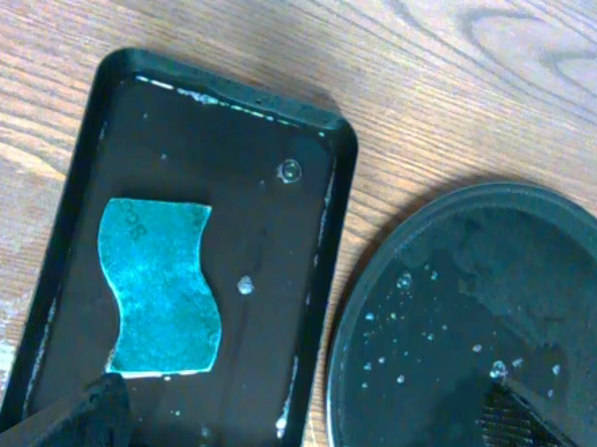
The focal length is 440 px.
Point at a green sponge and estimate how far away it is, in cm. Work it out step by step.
Position in the image: (158, 286)
Edges: (154, 200), (165, 373)
Span in the image = √((165 − 154)² + (373 − 200)²) = 173 px
Actual span ≈ 11.5 cm
Distance from the camera = focal length × actual span / span in the image = 440 × 11.5 / 173 = 29.2 cm
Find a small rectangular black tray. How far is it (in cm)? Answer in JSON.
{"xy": [265, 203], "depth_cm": 34.5}
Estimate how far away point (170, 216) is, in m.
0.294
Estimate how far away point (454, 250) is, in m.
0.391
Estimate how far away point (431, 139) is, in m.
0.401
